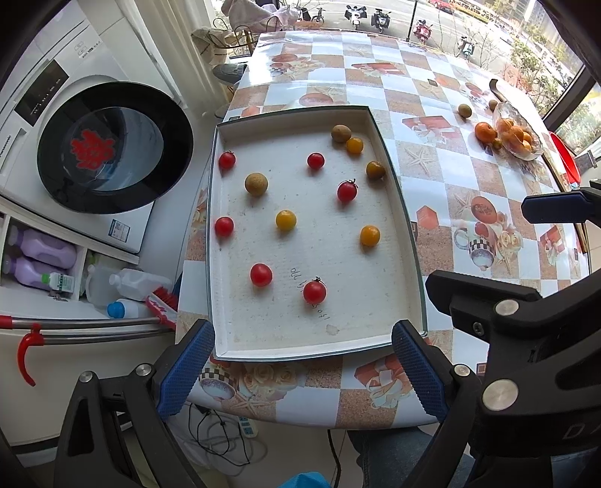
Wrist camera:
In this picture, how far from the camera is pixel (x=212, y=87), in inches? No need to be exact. 33
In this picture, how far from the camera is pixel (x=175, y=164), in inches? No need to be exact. 22
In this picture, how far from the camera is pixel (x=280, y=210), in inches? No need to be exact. 10
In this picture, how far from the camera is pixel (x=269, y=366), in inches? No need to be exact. 9
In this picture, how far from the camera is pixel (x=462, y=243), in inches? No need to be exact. 10
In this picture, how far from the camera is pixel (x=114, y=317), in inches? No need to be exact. 22
